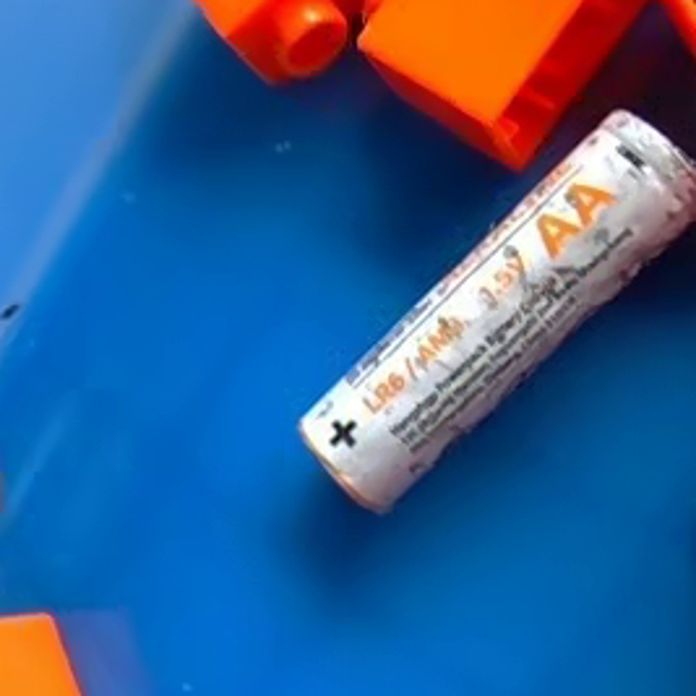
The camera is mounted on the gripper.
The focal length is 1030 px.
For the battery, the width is 0.012 m.
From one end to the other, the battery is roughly 0.045 m.
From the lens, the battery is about 0.097 m away.
